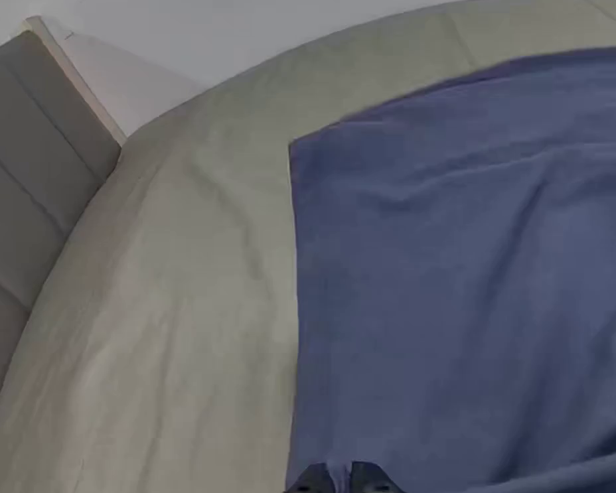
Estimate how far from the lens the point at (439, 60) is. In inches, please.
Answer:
17.3
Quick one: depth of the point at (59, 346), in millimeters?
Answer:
357
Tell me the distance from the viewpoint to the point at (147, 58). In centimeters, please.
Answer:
73.8
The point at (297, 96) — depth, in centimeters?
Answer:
51.3
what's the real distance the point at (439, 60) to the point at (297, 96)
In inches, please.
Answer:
7.8
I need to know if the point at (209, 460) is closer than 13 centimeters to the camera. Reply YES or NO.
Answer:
NO
